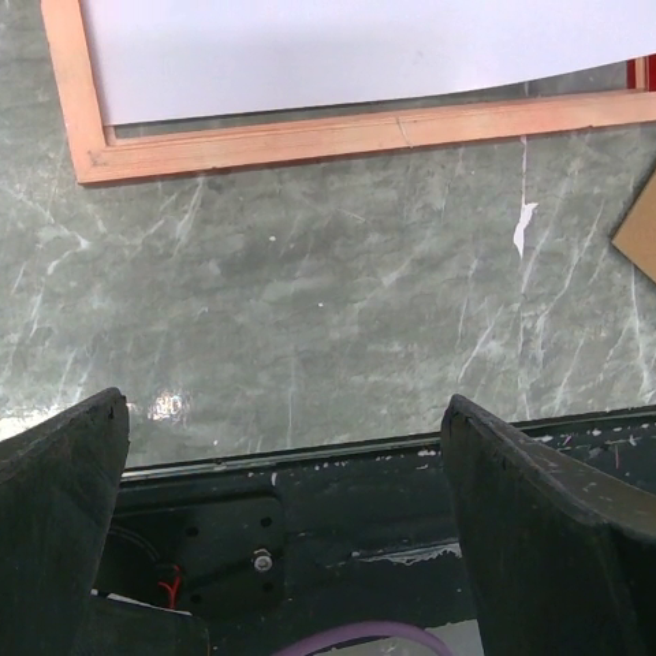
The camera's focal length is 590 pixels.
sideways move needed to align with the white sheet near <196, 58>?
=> Close to 5 cm left.
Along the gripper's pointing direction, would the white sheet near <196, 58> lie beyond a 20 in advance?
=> Nope
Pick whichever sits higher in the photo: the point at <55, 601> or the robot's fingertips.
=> The robot's fingertips are higher in the photo.
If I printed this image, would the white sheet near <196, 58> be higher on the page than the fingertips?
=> Yep.
